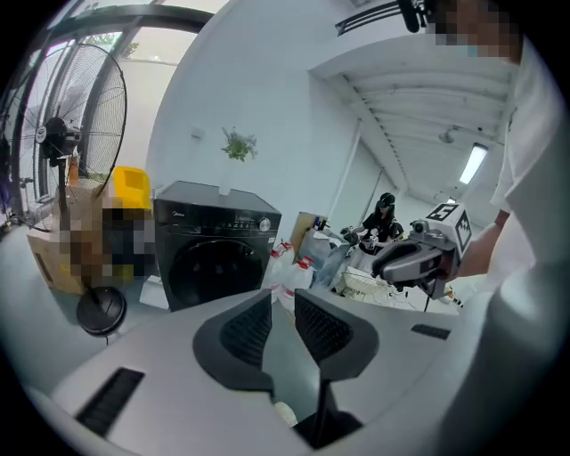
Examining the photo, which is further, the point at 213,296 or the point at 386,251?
the point at 213,296

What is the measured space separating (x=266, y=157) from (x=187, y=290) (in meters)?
1.267

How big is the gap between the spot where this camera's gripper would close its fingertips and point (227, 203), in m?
0.566

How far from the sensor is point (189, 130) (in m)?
0.798

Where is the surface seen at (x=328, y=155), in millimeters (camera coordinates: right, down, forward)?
(593, -959, 1645)

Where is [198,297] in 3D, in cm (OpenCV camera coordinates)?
(-48.7, 40.7, 63.3)

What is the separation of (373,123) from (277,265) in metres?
2.711

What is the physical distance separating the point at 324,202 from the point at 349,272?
41.68 inches

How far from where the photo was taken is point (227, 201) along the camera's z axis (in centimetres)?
60.7

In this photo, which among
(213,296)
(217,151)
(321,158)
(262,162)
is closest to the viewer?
(213,296)

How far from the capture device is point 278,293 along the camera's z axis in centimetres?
115.0

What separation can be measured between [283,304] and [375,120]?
300.6 cm

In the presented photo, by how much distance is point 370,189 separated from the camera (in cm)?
290.8

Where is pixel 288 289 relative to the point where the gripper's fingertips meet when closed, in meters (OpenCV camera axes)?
(0.027, 0.520, 1.031)

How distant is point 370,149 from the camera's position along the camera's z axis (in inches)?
90.93

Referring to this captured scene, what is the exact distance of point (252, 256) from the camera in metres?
0.697

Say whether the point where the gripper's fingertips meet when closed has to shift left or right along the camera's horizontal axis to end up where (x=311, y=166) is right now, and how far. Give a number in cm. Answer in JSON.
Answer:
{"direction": "right", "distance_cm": 32.8}

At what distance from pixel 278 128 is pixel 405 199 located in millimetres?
5521

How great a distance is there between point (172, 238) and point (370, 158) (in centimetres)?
343.8

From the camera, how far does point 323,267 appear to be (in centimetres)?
167.5

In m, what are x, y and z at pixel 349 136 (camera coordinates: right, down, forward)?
(1.001, -1.377, 1.719)

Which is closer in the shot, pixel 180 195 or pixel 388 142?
pixel 180 195

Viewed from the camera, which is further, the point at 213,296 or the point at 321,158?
the point at 321,158

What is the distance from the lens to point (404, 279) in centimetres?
14.2

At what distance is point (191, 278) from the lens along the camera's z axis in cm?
56.5

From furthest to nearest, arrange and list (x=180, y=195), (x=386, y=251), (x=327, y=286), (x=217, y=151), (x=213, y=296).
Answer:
(x=327, y=286) → (x=217, y=151) → (x=213, y=296) → (x=180, y=195) → (x=386, y=251)

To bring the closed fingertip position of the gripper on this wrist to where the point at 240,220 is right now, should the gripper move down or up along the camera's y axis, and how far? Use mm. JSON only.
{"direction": "up", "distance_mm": 79}
